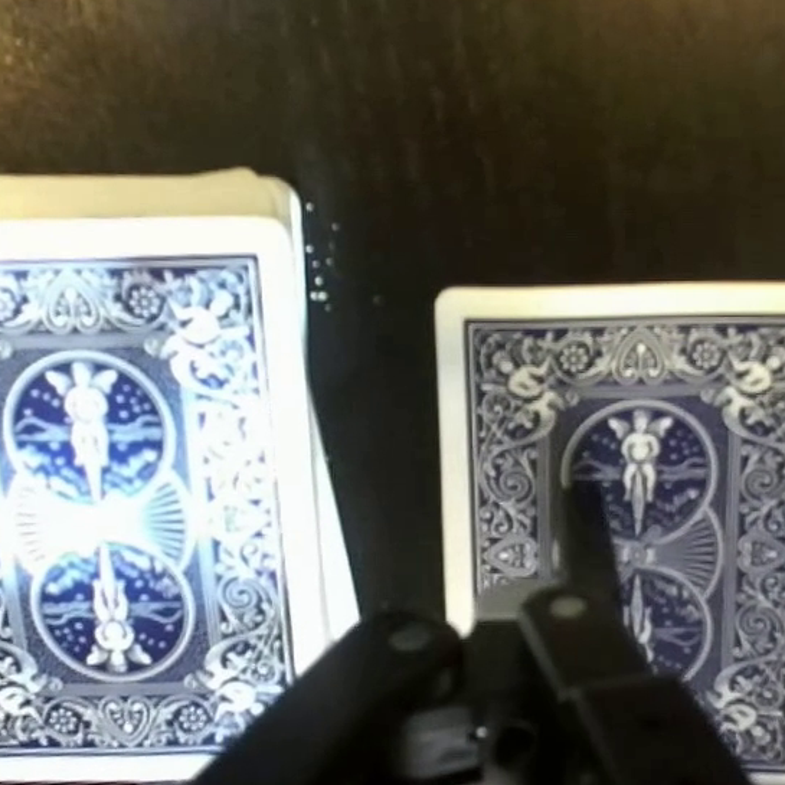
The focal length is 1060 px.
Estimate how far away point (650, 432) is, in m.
0.17
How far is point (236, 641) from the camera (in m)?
0.17
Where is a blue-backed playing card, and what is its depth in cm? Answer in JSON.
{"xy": [656, 391], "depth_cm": 16.7}
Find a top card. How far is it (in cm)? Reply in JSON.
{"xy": [79, 343], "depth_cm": 15.6}
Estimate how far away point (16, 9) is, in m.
0.15
